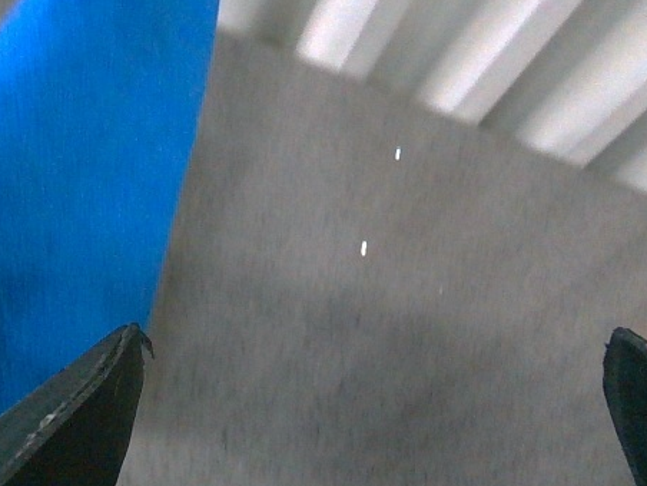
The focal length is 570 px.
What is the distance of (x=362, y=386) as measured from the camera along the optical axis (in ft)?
1.293

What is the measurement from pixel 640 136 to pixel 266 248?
21.45 inches

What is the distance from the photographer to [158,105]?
29.7cm

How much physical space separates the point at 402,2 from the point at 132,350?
54.9 centimetres

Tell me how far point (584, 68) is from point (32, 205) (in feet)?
1.987

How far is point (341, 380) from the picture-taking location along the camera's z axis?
389mm

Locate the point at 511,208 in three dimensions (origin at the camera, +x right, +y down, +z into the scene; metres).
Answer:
(0.199, -0.037, 0.605)

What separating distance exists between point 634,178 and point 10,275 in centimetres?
76.5

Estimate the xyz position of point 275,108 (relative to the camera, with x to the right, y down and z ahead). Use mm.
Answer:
(-46, -129, 543)

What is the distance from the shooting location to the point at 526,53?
1.962 ft

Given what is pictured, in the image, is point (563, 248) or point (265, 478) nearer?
point (265, 478)

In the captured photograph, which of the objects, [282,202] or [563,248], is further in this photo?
[563,248]

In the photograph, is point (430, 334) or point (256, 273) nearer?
point (256, 273)

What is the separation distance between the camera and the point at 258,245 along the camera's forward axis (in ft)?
1.412

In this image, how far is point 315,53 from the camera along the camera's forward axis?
0.607m

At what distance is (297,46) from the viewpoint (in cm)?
61.5

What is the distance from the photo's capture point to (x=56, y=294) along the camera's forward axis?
0.718ft

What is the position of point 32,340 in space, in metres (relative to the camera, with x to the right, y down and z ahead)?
(-0.106, 0.035, 0.206)

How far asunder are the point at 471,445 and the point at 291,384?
0.452 ft

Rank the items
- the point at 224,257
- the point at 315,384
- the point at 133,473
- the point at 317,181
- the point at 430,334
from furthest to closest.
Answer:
1. the point at 317,181
2. the point at 430,334
3. the point at 224,257
4. the point at 315,384
5. the point at 133,473

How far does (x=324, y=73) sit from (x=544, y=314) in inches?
13.10

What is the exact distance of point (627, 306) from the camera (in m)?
0.584

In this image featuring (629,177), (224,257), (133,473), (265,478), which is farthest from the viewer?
(629,177)
